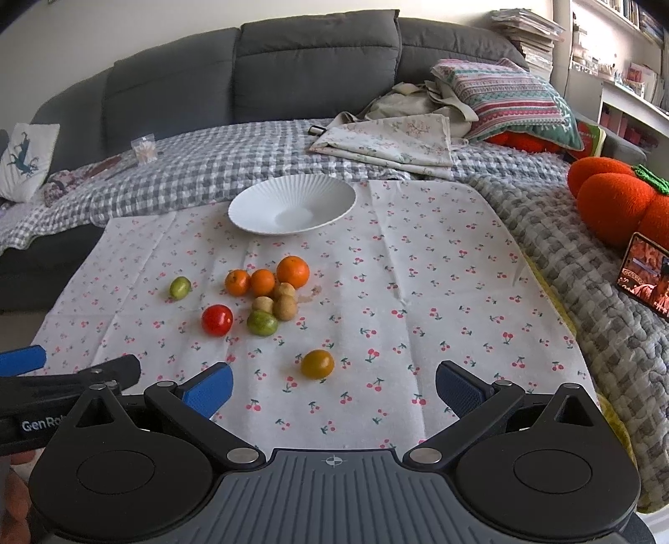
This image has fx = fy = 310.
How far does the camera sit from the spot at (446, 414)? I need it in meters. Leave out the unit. 0.256
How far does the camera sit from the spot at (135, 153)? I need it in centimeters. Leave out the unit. 67.0
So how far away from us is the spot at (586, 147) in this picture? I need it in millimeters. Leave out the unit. 574
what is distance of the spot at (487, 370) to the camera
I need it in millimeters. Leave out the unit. 282
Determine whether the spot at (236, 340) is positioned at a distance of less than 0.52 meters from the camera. yes
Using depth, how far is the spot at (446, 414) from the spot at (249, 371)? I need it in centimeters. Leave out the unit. 19.7
